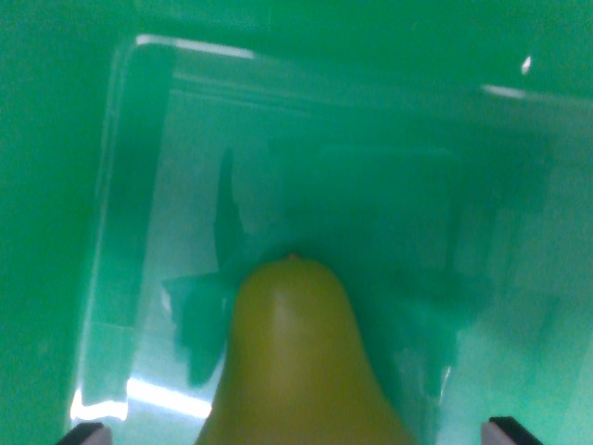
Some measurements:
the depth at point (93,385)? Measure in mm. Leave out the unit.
178
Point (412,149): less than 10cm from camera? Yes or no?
No
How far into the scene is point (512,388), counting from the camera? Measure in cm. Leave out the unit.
17.3
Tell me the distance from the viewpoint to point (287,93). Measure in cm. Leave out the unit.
16.5
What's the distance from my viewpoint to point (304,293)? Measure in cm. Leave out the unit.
14.5
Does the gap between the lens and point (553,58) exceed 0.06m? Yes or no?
Yes
